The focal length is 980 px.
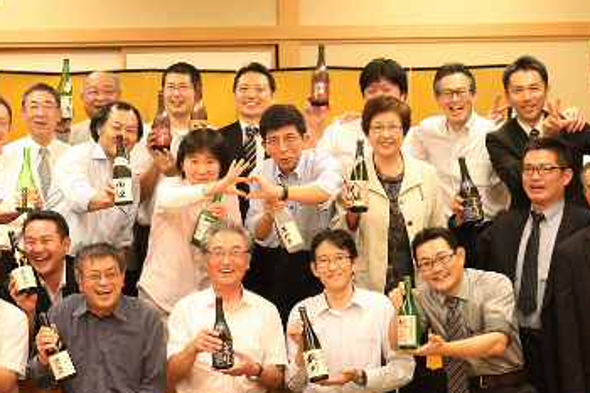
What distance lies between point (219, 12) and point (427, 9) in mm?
1581

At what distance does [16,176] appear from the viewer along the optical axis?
4918 mm

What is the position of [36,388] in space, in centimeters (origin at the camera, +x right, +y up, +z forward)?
(-120, -89, 455)

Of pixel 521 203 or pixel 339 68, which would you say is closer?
pixel 521 203

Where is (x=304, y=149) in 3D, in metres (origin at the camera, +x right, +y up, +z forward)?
(0.05, 0.25, 5.19)

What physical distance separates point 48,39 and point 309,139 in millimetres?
3059

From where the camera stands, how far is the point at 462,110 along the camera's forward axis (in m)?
5.29

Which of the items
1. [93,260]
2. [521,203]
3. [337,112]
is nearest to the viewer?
[93,260]

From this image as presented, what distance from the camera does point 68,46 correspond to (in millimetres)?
7416

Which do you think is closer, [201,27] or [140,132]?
[140,132]

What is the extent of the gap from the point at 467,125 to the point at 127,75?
2.53 m

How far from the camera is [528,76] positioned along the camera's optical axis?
512 centimetres

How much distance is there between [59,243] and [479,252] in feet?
6.86

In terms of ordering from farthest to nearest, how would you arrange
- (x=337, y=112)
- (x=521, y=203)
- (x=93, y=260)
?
(x=337, y=112) > (x=521, y=203) > (x=93, y=260)

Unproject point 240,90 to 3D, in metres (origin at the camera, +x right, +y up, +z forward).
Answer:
(-0.29, 0.57, 5.27)

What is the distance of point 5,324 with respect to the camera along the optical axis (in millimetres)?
4263

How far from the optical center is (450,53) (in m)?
7.53

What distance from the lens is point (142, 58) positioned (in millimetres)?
7451

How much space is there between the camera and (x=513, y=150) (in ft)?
16.7

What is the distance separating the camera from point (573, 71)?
7621 mm

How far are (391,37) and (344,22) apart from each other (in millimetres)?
375

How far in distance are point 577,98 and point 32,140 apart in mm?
4326
